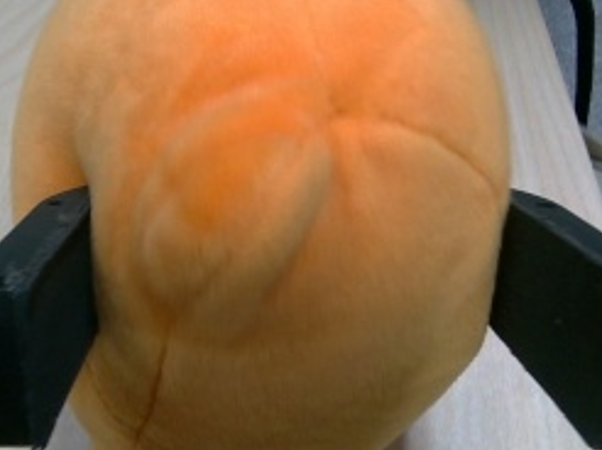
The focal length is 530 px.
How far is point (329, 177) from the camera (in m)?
0.07
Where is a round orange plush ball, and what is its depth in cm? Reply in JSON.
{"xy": [267, 106], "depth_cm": 7.2}
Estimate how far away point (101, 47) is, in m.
0.08
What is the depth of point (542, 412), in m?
0.14
